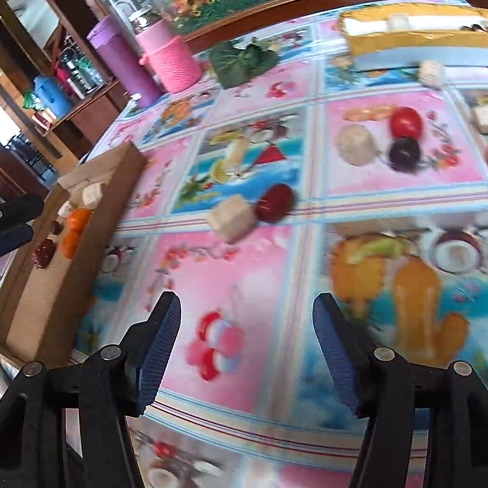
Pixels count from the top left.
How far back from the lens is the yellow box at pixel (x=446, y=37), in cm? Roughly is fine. about 19 cm
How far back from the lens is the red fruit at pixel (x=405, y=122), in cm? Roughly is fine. about 18 cm
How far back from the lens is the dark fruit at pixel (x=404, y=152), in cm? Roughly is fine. about 17 cm
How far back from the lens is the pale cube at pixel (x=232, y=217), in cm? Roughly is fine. about 19 cm
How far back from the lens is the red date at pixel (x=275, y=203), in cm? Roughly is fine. about 19 cm
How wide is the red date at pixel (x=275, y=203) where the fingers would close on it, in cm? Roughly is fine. about 2 cm
